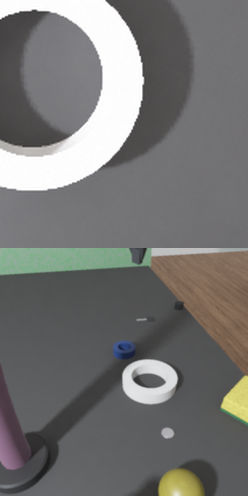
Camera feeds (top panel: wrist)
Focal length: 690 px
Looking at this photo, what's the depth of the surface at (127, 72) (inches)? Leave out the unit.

14.2

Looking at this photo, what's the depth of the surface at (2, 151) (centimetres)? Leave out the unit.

35.5

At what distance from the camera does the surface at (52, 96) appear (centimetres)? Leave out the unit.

37.9

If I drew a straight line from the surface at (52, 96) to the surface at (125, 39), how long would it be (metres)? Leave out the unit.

0.055

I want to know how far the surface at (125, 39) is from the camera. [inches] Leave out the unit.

14.0

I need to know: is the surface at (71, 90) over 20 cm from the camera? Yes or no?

yes

